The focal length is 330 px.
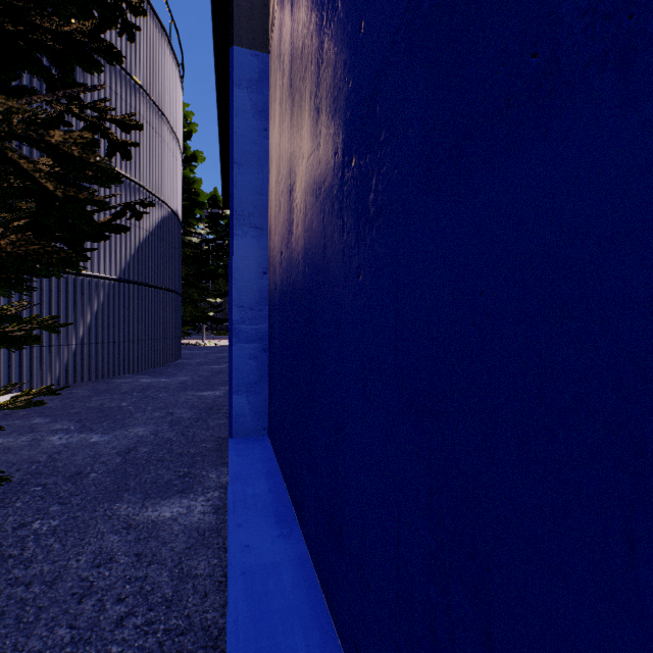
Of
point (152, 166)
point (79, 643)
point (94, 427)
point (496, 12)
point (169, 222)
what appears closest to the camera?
point (496, 12)

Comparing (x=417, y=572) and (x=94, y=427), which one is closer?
(x=417, y=572)

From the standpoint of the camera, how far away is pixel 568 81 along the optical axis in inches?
19.6

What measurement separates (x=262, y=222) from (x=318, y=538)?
11.9ft

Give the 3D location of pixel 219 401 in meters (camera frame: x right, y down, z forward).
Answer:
(-2.09, 1.47, 6.41)

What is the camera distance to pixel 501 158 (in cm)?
62

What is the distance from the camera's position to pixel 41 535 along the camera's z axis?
2340mm

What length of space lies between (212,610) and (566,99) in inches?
95.6

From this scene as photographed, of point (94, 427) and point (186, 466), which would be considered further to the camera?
point (94, 427)

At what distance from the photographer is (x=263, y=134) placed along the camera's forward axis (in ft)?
14.1

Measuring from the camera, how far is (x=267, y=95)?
14.1 feet

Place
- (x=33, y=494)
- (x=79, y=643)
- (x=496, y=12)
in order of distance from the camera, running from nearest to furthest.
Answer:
(x=496, y=12) < (x=79, y=643) < (x=33, y=494)

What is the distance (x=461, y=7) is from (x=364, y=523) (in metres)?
1.55

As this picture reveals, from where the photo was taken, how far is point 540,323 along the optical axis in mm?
542

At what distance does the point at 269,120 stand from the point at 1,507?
4838 mm

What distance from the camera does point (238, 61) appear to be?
13.8ft

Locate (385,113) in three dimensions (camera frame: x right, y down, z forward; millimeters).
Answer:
(195, -708, 1086)

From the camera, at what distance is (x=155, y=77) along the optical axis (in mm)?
11141

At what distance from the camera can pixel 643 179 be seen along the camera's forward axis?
41 cm

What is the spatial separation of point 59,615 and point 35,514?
129 centimetres

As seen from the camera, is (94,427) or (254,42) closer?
(254,42)

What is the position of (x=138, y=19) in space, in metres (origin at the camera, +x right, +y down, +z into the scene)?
(-5.86, -9.54, 10.16)

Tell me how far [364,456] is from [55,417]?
6097mm
